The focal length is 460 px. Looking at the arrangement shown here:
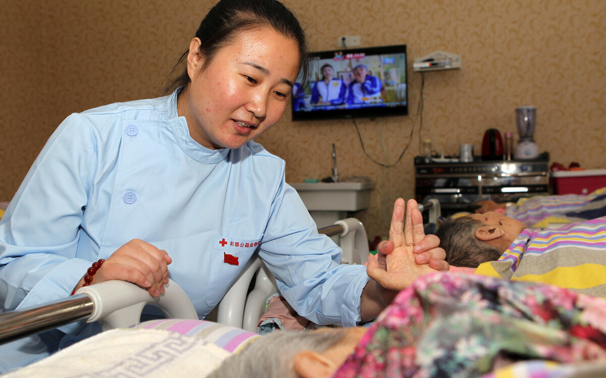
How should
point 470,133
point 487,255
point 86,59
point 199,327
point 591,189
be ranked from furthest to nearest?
1. point 86,59
2. point 470,133
3. point 591,189
4. point 487,255
5. point 199,327

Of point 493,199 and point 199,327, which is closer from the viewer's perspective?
point 199,327

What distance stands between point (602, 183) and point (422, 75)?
5.82ft

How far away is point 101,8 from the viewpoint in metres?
5.20

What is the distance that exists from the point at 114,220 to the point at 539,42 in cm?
422

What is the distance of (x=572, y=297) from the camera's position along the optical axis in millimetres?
360

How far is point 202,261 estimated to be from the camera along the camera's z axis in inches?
43.4

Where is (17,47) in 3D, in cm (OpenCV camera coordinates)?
(-310, -153, 497)

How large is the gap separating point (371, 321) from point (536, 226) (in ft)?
4.86

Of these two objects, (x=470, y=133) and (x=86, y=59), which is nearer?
(x=470, y=133)

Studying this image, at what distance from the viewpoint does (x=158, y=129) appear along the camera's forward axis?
113 centimetres

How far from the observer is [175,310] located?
87cm

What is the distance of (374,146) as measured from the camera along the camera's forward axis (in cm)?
457

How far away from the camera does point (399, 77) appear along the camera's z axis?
4.29 m

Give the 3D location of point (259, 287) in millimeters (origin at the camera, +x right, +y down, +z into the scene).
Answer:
(-127, 288, 1335)

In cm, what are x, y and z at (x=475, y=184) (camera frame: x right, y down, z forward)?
(144, -4, 381)

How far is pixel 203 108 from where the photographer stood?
1088mm

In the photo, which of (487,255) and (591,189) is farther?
(591,189)

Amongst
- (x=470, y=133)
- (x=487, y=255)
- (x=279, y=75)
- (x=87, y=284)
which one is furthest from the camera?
(x=470, y=133)

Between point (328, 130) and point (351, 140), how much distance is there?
0.26 metres

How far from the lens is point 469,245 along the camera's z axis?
178cm

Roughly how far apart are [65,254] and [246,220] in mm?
426

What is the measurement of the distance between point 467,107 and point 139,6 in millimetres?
3677
